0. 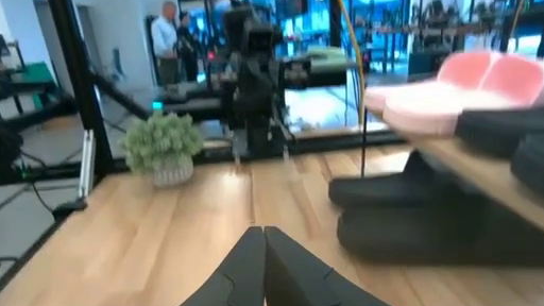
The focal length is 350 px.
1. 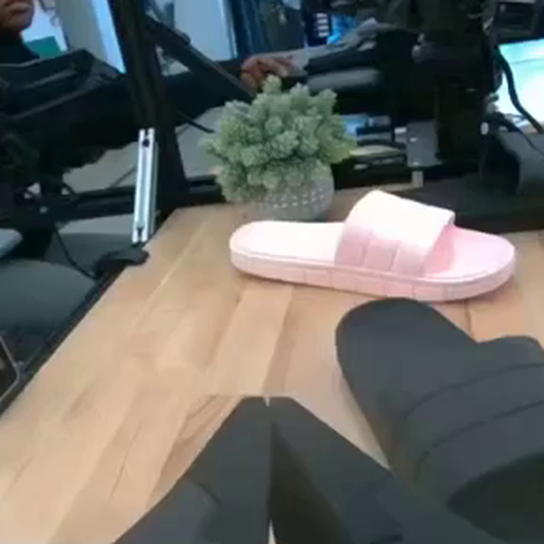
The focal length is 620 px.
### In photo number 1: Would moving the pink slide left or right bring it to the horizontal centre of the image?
left

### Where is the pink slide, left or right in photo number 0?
right

